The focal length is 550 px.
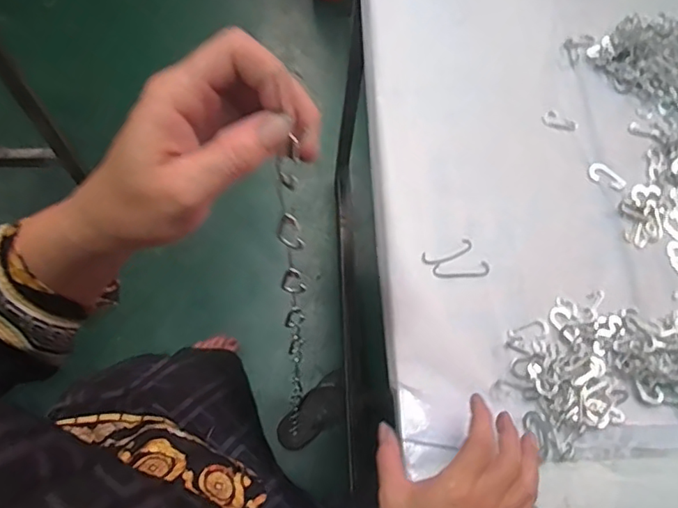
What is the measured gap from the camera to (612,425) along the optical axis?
1.606ft

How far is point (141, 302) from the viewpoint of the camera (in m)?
1.204

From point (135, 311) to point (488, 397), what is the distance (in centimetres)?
92.7

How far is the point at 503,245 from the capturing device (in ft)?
1.813

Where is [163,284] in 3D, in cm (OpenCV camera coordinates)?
(-40.1, 7.1, 123.0)

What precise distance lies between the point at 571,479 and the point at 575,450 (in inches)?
0.94

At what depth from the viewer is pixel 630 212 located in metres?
0.574

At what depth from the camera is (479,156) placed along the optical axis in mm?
595

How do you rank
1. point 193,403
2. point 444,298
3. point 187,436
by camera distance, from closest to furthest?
point 187,436 < point 444,298 < point 193,403

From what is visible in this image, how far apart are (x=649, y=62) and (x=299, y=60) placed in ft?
3.743

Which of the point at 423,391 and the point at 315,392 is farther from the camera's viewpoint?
the point at 315,392

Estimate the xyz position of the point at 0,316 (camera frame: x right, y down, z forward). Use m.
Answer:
(-0.183, 0.034, 0.286)

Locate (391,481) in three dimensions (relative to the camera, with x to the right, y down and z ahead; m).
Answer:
(0.039, 0.171, 0.414)

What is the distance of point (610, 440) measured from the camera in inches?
18.98

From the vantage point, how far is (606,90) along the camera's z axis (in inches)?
25.27

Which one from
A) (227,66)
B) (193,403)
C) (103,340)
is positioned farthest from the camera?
(103,340)

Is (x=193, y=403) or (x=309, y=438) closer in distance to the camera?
(x=193, y=403)

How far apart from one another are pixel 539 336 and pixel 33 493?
42.1cm

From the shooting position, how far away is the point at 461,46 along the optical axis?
661 mm

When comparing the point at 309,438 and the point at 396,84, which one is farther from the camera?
the point at 309,438

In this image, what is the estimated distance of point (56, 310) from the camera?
300 millimetres

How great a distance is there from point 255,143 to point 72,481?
19.2 cm

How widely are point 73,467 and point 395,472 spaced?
0.236 m
